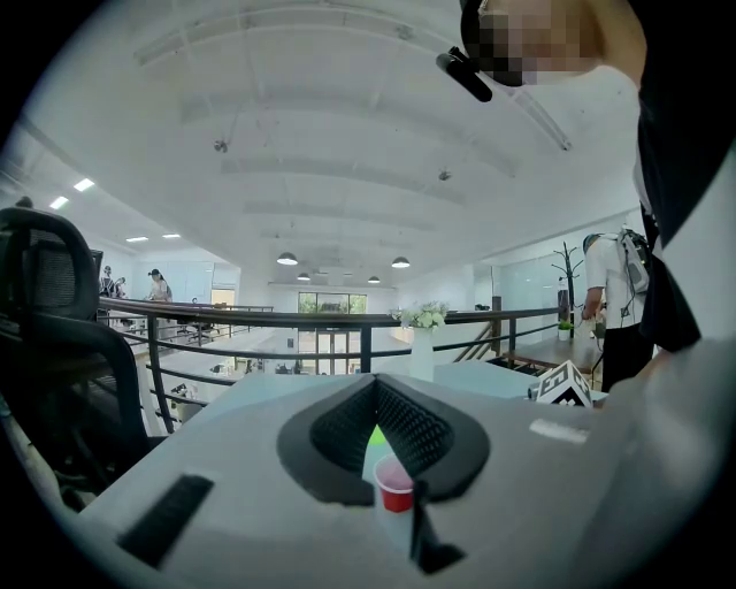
Of point [416, 209] and point [281, 274], which lies nearer to the camera? -> point [416, 209]
For this image, is the camera closer to point [427, 155] or not, when compared with point [398, 231]? -> yes
How far is point [424, 186] from where the picture was taken? Give it in metres. -> 3.51 m
What's the distance from my viewpoint to point [369, 259]? Give it in metres. -> 6.76 m
Camera distance of point [285, 289]? Give it in metres. -> 6.34 m
